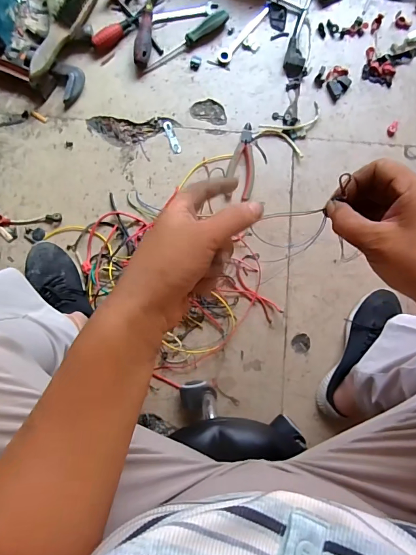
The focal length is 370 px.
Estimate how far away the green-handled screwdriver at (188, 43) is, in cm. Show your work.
Edges: (144, 74), (225, 10)
Physical span across the view ≈ 19.8 cm
Apparent span = √((225 - 144)² + (74 - 10)²) = 103 px
Depth = focal length · physical span / apparent span = 370 · 19.8 / 103 = 71.1 cm
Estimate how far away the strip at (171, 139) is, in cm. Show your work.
Edges: (165, 121), (178, 154)
Physical span across the view ≈ 6.8 cm
Apparent span = √((178 - 165)² + (154 - 121)²) = 35 px
Depth = focal length · physical span / apparent span = 370 · 6.8 / 35 = 71.9 cm
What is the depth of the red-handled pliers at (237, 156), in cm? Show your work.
Edges: (246, 123), (245, 201)
Physical span across the view ≈ 14.8 cm
Apparent span = √((246 - 245)² + (201 - 123)²) = 78 px
Depth = focal length · physical span / apparent span = 370 · 14.8 / 78 = 70.2 cm
